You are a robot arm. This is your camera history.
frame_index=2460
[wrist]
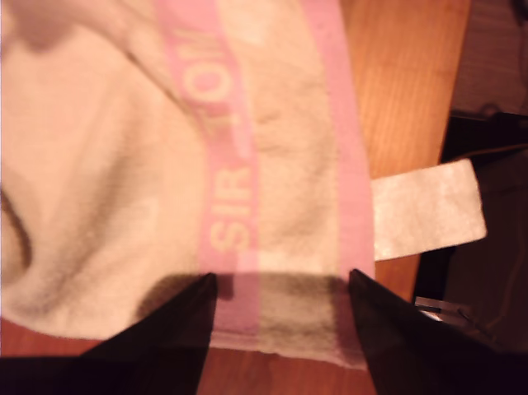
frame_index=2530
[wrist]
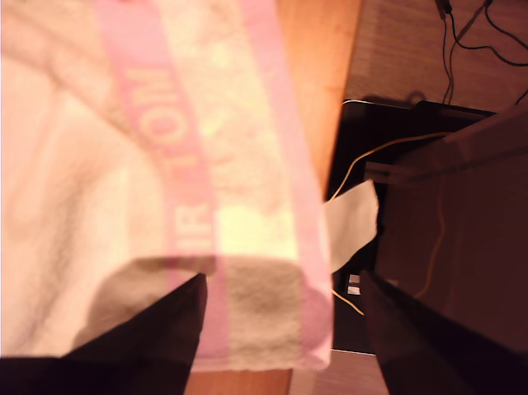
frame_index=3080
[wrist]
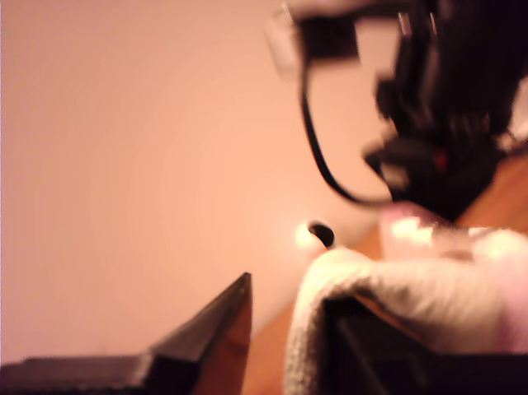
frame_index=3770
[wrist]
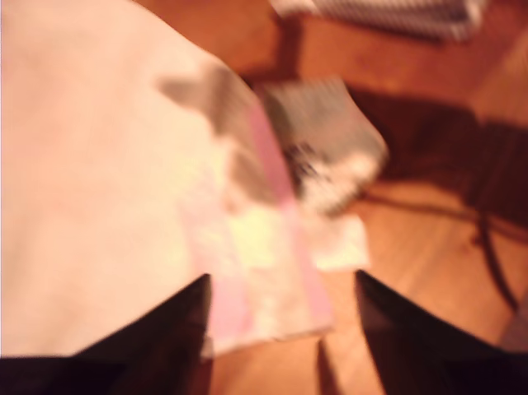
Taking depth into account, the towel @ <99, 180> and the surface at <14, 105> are 103 mm apart.
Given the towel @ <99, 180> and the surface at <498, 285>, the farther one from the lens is the towel @ <99, 180>.
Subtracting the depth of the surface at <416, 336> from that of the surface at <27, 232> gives 138 mm.
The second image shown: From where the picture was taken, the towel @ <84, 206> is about 145 mm away.
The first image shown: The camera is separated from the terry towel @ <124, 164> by 142 mm.
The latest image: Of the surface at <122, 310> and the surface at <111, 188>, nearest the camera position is the surface at <122, 310>.
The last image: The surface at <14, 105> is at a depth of 274 mm.
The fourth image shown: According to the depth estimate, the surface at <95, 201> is 232 mm from the camera.
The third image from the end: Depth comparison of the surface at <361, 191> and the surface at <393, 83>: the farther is the surface at <393, 83>.
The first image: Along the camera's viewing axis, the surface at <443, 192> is 135 mm out.
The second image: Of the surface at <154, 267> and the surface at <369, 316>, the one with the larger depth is the surface at <154, 267>.
